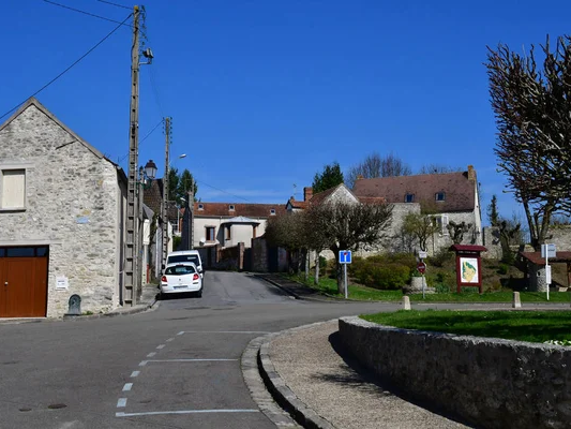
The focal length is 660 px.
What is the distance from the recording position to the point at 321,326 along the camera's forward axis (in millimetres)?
16799

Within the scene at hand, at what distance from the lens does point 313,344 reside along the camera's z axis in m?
13.7

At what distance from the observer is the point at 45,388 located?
9.41 m

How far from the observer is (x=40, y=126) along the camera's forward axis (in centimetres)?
2435

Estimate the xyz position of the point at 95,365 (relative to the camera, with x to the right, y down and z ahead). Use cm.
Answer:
(-331, 263, 1160)

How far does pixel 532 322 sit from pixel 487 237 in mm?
42439

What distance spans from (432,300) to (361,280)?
34.7 feet

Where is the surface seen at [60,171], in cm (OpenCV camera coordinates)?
(-818, -158, 2414)

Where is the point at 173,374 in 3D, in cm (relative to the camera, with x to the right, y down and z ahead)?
(-182, 259, 1076)

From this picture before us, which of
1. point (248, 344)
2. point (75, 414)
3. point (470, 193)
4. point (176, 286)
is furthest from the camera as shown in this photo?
point (470, 193)

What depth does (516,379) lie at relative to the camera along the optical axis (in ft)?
20.2

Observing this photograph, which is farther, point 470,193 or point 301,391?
point 470,193

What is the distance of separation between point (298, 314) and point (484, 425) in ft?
48.3

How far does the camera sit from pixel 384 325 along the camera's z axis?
11.6m

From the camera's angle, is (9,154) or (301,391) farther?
(9,154)

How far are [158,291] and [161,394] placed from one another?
26.8m

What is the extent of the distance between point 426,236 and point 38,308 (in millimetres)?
32139

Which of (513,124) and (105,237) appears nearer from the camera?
(513,124)

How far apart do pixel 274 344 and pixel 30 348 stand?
514 centimetres

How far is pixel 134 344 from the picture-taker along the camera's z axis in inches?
571

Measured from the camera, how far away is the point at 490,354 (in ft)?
21.8

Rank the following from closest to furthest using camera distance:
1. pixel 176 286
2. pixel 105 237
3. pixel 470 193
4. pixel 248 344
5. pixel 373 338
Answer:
1. pixel 373 338
2. pixel 248 344
3. pixel 105 237
4. pixel 176 286
5. pixel 470 193

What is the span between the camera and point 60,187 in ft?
79.0
